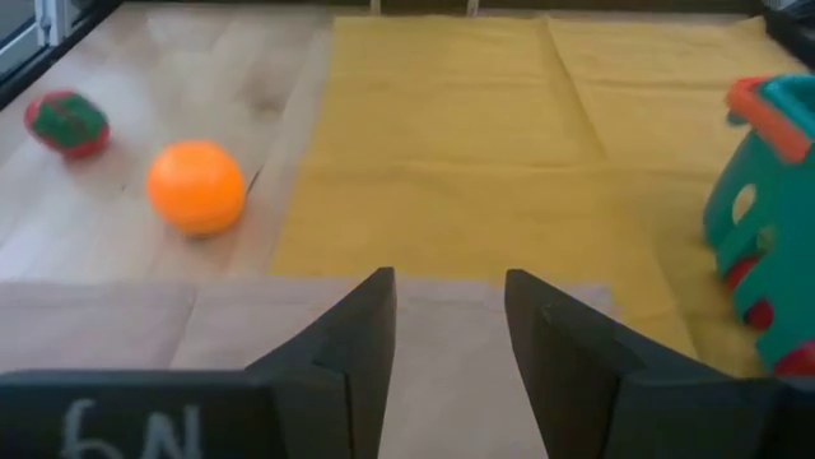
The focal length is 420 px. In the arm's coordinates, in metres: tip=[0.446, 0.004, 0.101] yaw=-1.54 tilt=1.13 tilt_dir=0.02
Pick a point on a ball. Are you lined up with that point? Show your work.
Ball: pixel (196, 195)
Going straight down, the gripper lands at: (425, 434)
Gap right in the image ≈ -0.127 m
Gap up in the image ≈ 0.111 m
Image right, in the arm's axes = (cos(yaw), sin(yaw)) = (cos(-1.54), sin(-1.54)) = (0.031, -1.000)
Image up, in the arm's axes = (-sin(yaw), cos(yaw)) = (1.000, 0.031)
Move = gap right × image right + gap up × image up = -0.127 × (0.031, -1.000) + 0.111 × (1.000, 0.031) = (0.107, 0.130) m
Goal = tip + move = (0.446, 0.004) + (0.107, 0.130) = (0.553, 0.134) m
Length of the move = √(0.107² + 0.130²) = 0.168 m
Lined up (within 0.02 m)? 0.168 ≥ 0.02, so no
